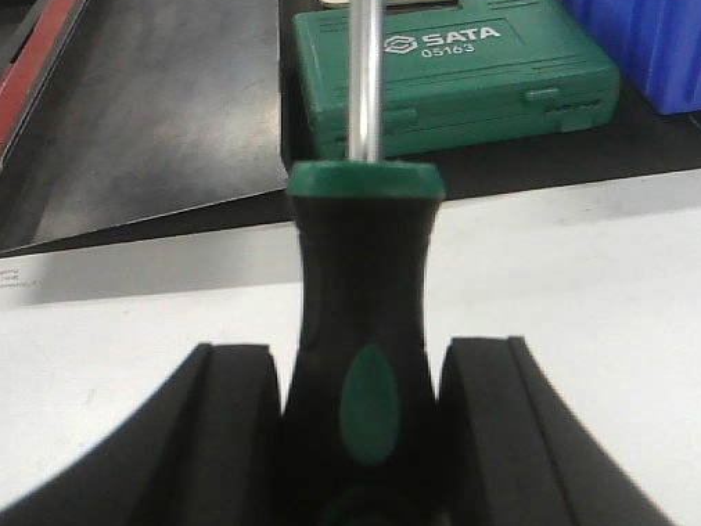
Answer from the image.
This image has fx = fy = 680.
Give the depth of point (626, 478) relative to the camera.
8.6 cm
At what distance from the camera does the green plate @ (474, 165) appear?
I can't spot any green plate.
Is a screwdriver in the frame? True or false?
True
